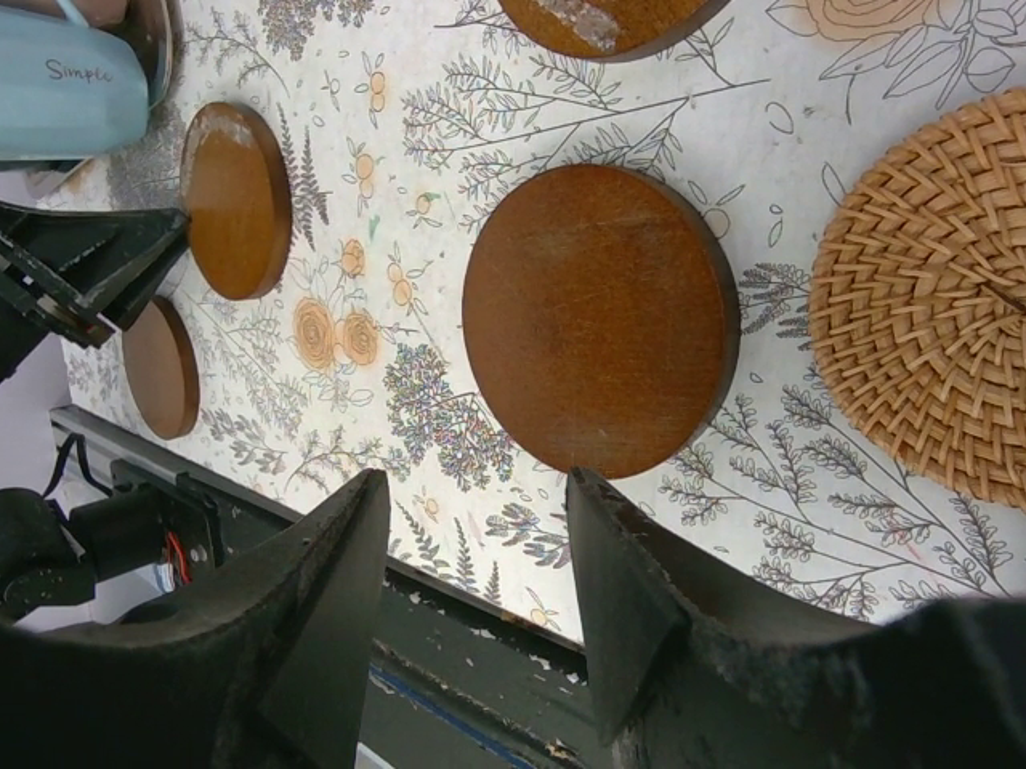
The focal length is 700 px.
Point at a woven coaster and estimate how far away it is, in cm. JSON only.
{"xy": [981, 292], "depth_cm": 16.4}
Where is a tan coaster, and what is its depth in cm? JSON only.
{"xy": [600, 308], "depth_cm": 23.2}
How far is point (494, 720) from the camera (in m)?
0.333
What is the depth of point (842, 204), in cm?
18.0
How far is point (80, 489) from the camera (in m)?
0.711
